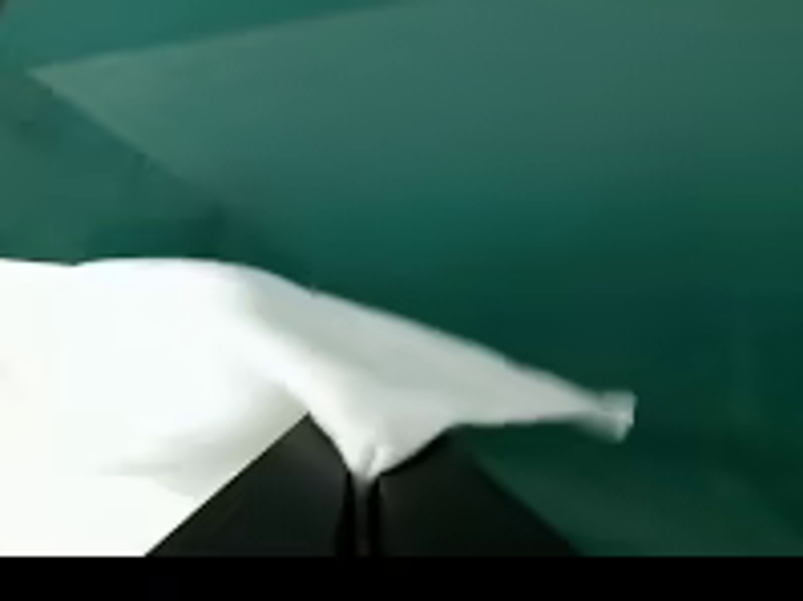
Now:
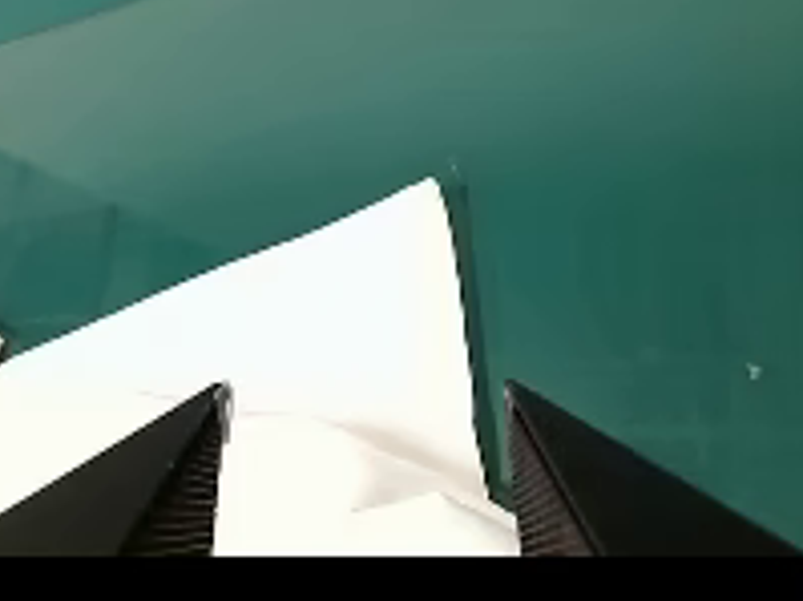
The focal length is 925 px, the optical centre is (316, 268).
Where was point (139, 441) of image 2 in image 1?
on the gripper
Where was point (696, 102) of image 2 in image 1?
out of view
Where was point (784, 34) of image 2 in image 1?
out of view
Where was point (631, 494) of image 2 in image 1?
on the gripper
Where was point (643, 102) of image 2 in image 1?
out of view
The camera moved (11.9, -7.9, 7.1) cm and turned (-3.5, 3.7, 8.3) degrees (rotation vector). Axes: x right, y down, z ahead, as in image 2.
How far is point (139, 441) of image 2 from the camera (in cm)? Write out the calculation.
In image 1: it moves with the camera, so can't triangulate
Estimated depth ≈ 13.7 cm
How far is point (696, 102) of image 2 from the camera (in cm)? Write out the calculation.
In image 1: out of view, so can't triangulate
Estimated depth ≈ 38.2 cm
